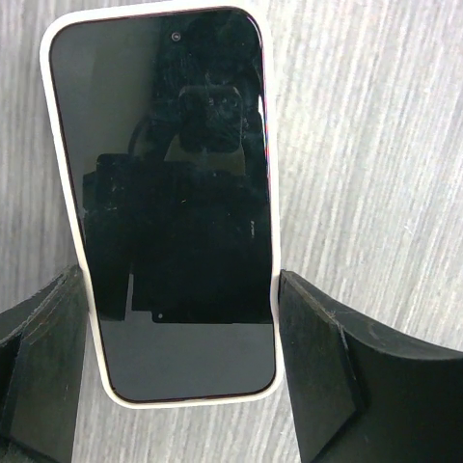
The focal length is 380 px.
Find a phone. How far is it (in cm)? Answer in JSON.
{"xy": [158, 87], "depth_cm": 12.1}
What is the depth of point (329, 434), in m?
0.093
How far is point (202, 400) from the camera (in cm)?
15.7
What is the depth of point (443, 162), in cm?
16.1
